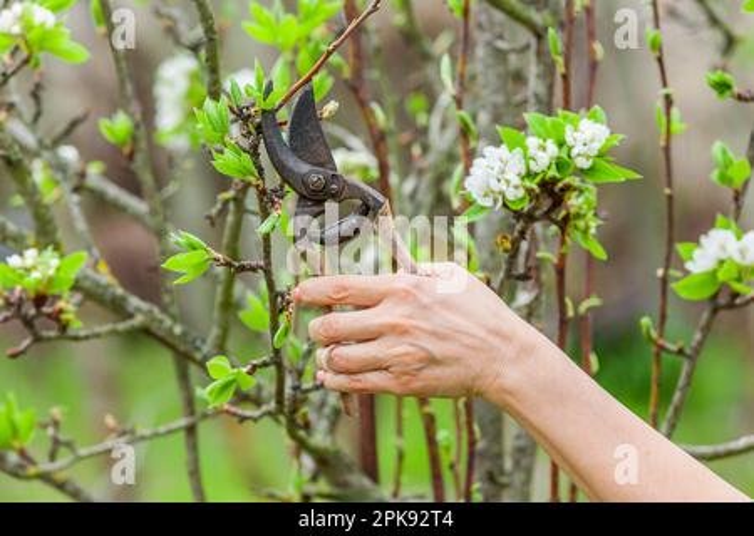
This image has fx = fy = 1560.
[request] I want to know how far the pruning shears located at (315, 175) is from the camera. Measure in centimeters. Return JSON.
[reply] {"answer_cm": 67.3}
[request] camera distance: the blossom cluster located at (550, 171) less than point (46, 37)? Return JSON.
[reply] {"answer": true}
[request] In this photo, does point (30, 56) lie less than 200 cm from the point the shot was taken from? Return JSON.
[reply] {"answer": true}
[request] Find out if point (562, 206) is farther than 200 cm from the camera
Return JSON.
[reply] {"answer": false}
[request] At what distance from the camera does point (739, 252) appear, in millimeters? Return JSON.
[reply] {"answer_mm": 781}
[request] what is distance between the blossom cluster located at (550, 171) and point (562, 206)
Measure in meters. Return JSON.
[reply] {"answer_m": 0.034}
